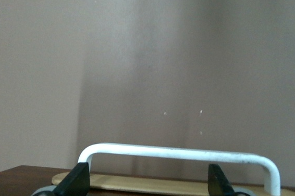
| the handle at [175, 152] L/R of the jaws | Right |
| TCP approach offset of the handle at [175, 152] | 0.02 metres |
